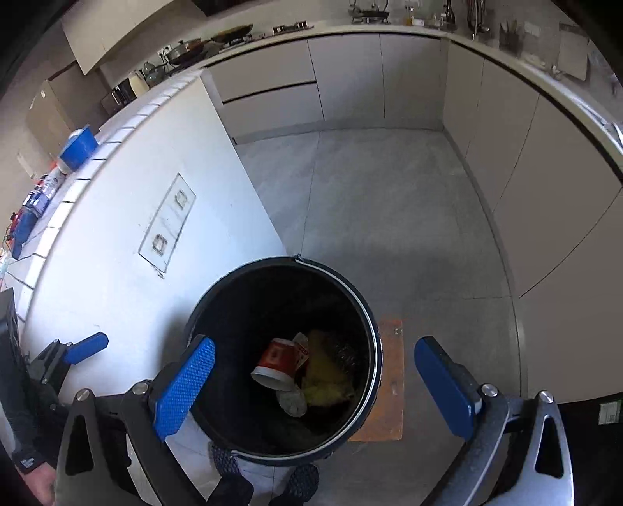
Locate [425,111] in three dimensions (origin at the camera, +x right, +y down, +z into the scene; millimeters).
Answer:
(769, -1086, 1239)

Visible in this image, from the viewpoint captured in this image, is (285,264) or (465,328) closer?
(285,264)

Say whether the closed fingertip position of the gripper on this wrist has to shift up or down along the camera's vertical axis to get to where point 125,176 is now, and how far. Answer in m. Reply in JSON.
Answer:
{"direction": "up", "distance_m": 0.175}

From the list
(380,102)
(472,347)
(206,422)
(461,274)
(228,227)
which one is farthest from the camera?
(380,102)

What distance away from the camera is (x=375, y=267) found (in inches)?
38.80

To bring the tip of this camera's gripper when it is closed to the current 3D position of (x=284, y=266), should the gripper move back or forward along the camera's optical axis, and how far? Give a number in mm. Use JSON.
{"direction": "forward", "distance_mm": 157}

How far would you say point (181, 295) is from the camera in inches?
16.34

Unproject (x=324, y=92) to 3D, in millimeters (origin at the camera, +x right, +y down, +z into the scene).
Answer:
(71, -1151, 1246)

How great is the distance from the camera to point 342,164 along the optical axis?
132.5cm

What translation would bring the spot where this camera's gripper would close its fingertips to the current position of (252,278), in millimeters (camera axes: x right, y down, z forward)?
(-80, -25, 173)

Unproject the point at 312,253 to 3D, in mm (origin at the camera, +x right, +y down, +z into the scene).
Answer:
(-2, -73, 1074)

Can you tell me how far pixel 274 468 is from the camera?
0.680 metres

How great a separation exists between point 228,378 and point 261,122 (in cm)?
173.2

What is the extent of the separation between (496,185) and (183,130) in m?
1.181

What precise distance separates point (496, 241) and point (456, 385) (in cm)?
116.5

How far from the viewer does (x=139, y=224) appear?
1.003 ft

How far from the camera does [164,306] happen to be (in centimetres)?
36.6

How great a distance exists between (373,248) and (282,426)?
856mm

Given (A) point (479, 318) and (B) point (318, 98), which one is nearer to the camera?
(A) point (479, 318)

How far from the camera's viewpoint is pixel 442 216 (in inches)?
40.93

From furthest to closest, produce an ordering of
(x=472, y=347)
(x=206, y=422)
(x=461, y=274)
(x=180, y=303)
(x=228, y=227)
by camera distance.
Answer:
(x=461, y=274)
(x=472, y=347)
(x=228, y=227)
(x=180, y=303)
(x=206, y=422)

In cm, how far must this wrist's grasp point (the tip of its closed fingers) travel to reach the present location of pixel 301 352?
32.2

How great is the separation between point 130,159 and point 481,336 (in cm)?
115.8

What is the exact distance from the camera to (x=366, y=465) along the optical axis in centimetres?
63.6

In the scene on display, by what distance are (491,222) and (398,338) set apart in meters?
0.923

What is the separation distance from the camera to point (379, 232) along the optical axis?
1.060 meters

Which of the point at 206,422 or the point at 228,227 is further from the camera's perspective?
the point at 228,227
